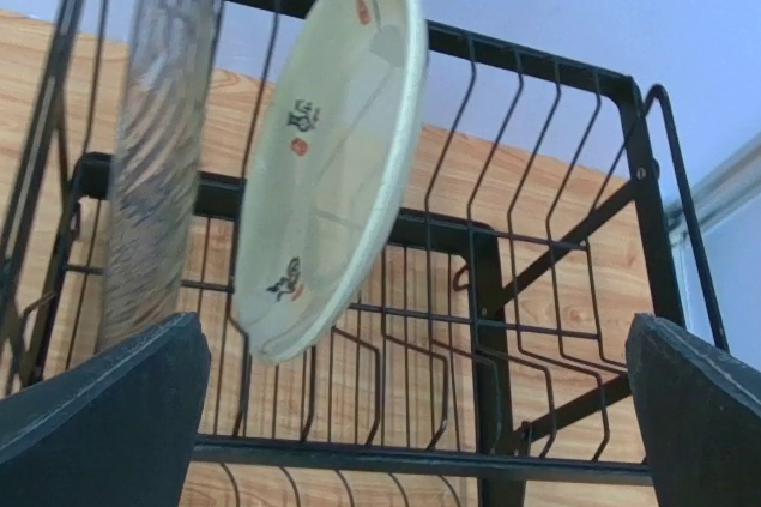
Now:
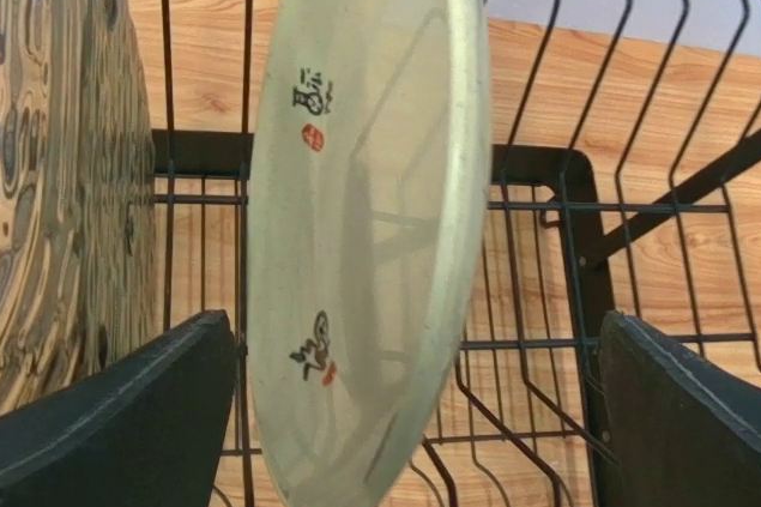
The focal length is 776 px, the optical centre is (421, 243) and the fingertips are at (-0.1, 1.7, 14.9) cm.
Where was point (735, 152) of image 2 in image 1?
[590, 218]
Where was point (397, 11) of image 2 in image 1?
[370, 64]
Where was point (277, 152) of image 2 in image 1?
[272, 156]
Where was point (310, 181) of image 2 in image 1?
[294, 176]
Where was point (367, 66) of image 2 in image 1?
[345, 100]
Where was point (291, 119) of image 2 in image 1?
[285, 134]
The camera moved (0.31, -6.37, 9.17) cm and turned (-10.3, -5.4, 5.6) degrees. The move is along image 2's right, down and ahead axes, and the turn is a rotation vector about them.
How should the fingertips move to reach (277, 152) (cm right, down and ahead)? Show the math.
In image 1: (272, 156)
Lens distortion: small
Corrected for the turn = (272, 156) rotated by (10.3, 5.4, -5.6) degrees = (328, 25)
Shift in y = 25 - 152 = -127 px
Pixels from centre = 25 - 243 = -218 px
Depth = (focal length * move down - pixels from centre * move ahead) / shift = (776 * (-6.37) - (-218) * 9.17) / (-127) = (-4943.12 - (-1999.06)) / (-127) = -2944.06 / (-127) = 23.2 cm
Right of the camera = (x - centre x) * depth / focal length = (277 - 421) * 23.2 / 776 = -4.3 cm
Down from the camera = (y - centre y) * depth / focal length = (152 - 243) * 23.2 / 776 = -2.7 cm
From the fingertips = (right, down, depth) - fingertips = (-4.3, -2.7, 23.2) - (-0.1, 1.7, 14.9) = (-4.2, -4.4, 8.3) cm
Between the fingers? no
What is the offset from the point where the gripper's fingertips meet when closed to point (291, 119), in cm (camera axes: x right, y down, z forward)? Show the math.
In image 1: (285, 134)
Lens distortion: small
Corrected for the turn = (285, 134) rotated by (10.3, 5.4, -5.6) degrees = (338, 0)
Shift in y = 0 - 119 = -119 px
Pixels from centre = 0 - 243 = -243 px
Depth = (focal length * move down - pixels from centre * move ahead) / shift = (776 * (-6.37) - (-243) * 9.17) / (-119) = (-4943.12 - (-2228.31)) / (-119) = -2714.81 / (-119) = 22.8 cm
Right of the camera = (x - centre x) * depth / focal length = (291 - 421) * 22.8 / 776 = -3.8 cm
Down from the camera = (y - centre y) * depth / focal length = (119 - 243) * 22.8 / 776 = -3.6 cm
From the fingertips = (right, down, depth) - fingertips = (-3.8, -3.6, 22.8) - (-0.1, 1.7, 14.9) = (-3.7, -5.3, 7.9) cm
Between the fingers? no
